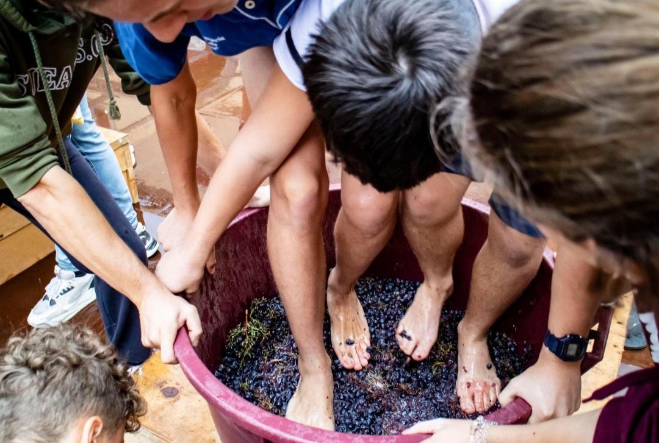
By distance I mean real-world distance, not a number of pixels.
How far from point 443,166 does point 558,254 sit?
1.11 feet

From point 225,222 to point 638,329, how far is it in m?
1.32

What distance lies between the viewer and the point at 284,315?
163 centimetres

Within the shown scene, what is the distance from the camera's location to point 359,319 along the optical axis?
1.53 metres

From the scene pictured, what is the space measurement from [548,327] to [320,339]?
49 centimetres

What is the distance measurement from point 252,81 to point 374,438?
805mm

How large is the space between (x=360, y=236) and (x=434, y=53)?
0.69 meters

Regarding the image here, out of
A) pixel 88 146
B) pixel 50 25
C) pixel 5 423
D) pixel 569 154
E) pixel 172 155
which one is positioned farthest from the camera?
pixel 88 146

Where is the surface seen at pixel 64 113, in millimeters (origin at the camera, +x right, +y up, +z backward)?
(-664, 272, -1443)

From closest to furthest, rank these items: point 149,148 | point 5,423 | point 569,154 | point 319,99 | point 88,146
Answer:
point 569,154 < point 319,99 < point 5,423 < point 88,146 < point 149,148

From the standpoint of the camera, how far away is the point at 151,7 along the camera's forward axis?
2.53 feet

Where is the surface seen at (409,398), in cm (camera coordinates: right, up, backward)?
(19, -43, -139)

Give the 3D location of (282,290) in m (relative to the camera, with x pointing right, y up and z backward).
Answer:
(-0.10, -0.15, -1.26)

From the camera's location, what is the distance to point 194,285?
1241 mm

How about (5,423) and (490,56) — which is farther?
(5,423)

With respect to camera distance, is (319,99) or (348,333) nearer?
(319,99)

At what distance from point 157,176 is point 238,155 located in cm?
156

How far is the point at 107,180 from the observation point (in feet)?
6.38

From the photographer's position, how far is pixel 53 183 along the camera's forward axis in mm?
1127

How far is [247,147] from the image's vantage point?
112 cm

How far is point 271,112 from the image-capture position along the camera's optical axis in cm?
108

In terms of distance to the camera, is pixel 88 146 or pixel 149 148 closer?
pixel 88 146

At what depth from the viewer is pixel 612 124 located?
1.42ft
